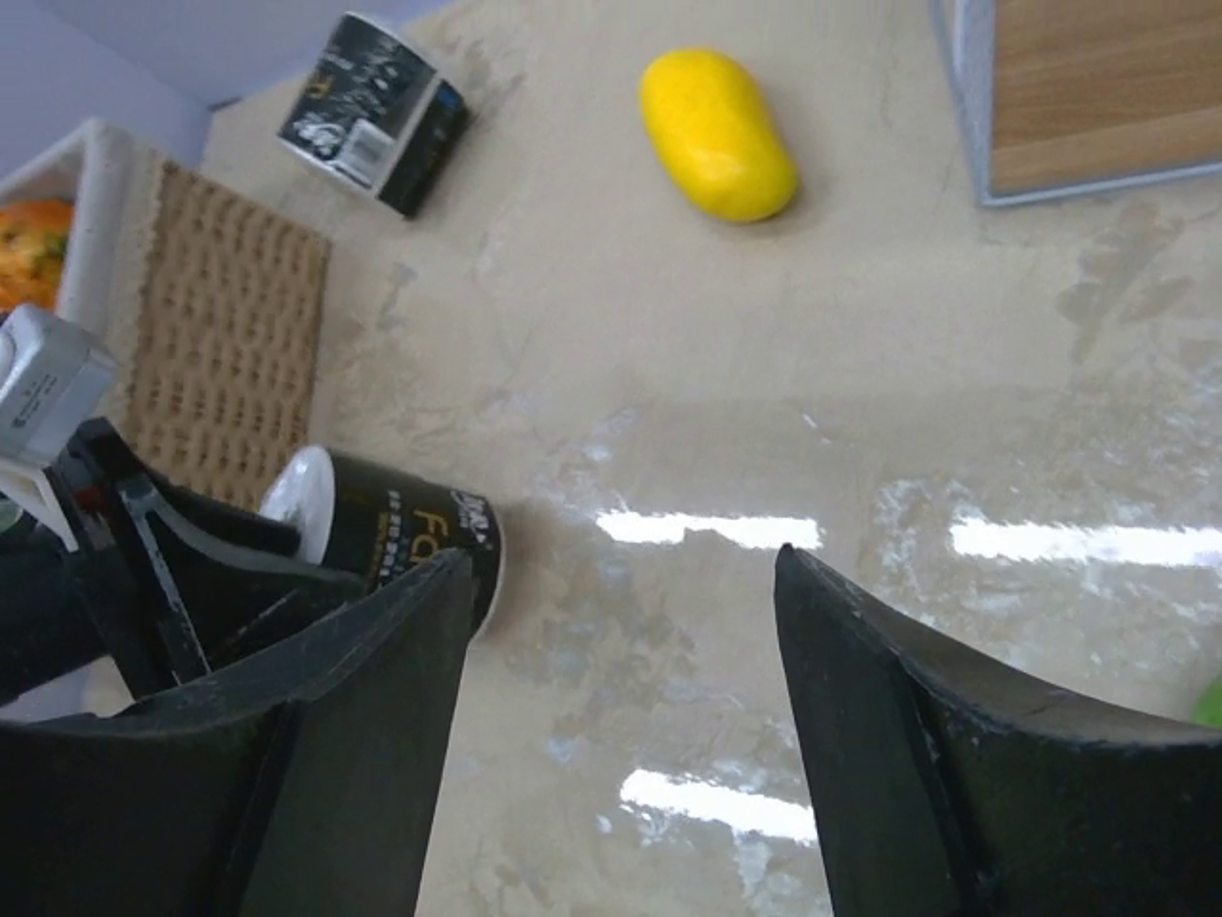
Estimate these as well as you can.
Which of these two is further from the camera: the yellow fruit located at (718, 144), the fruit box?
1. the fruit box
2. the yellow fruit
1. the fruit box
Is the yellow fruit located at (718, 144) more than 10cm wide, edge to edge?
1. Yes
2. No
2. No
